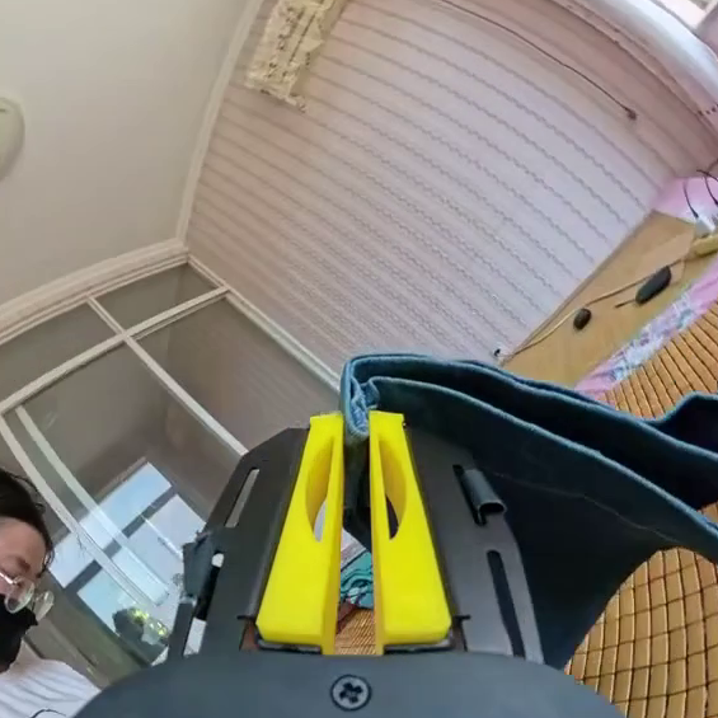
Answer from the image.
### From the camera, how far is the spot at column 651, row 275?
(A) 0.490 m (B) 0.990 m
B

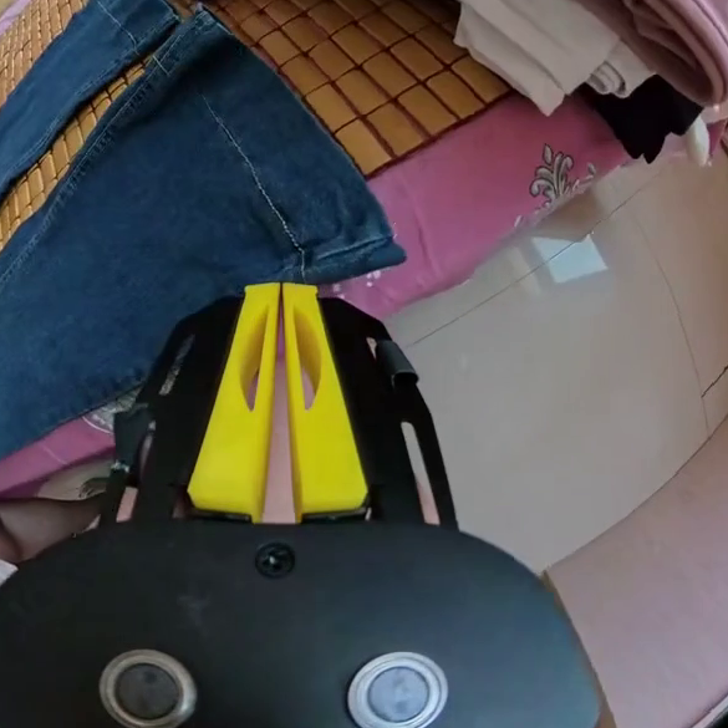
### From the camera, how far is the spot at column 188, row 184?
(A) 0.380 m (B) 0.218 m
B

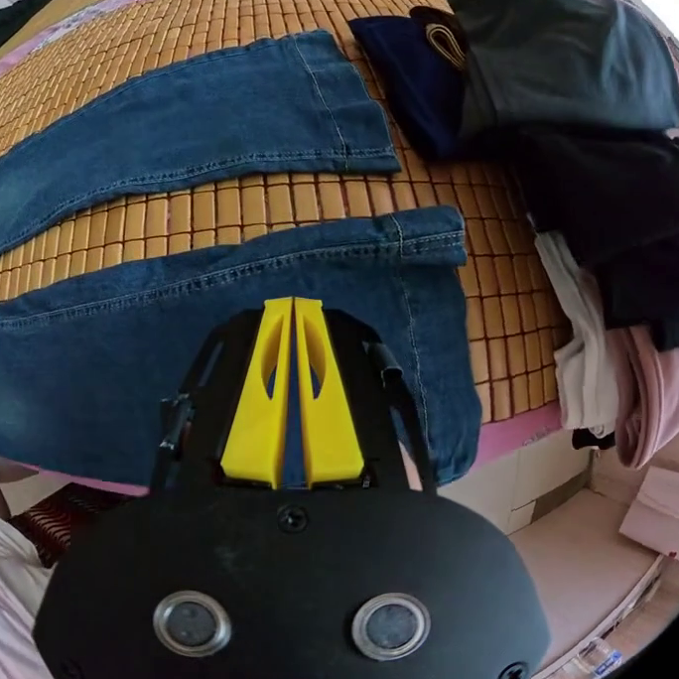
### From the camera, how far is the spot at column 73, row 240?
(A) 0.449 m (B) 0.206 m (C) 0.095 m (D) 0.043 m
B

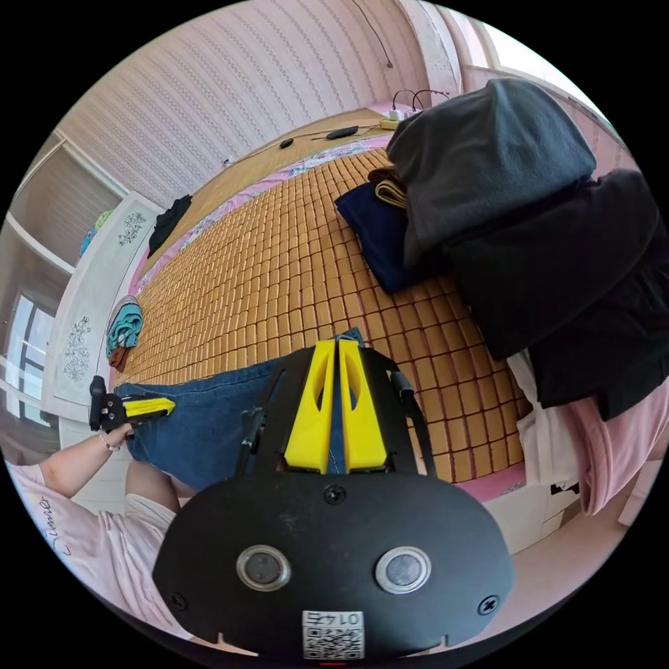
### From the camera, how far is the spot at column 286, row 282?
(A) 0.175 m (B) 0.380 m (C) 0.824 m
B

